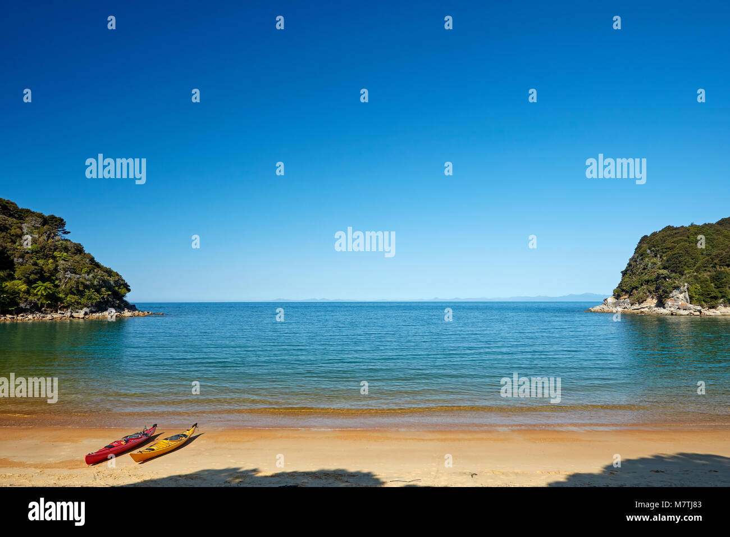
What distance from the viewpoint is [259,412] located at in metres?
19.6

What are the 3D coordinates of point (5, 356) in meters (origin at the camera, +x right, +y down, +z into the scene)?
(-31.54, 7.77, 35.59)

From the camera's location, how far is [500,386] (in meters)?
24.6

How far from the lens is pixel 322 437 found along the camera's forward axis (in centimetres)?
1579

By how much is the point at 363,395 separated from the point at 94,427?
12.7 meters

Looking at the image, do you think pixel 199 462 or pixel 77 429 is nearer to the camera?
pixel 199 462

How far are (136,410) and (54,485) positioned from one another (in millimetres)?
9826

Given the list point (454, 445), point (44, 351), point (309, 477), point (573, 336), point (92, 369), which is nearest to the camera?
point (309, 477)

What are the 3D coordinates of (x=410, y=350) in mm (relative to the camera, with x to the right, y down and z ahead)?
(4657, 8416, 41750)

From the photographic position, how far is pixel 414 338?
176 ft

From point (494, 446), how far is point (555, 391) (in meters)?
11.2

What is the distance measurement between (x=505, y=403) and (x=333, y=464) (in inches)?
459

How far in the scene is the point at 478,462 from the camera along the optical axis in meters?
12.8

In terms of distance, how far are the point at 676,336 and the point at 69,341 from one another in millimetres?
75150

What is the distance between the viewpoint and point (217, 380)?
26.7 metres

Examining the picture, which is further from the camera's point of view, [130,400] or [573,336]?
[573,336]

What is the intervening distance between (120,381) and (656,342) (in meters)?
53.6

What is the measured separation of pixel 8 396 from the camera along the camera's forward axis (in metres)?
22.1

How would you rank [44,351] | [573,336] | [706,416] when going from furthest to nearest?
[573,336], [44,351], [706,416]

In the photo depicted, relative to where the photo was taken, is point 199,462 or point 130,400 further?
point 130,400

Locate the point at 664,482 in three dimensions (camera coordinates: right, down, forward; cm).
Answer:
(815, 584, 1105)

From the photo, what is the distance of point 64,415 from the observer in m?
19.0

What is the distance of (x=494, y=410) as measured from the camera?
19875mm
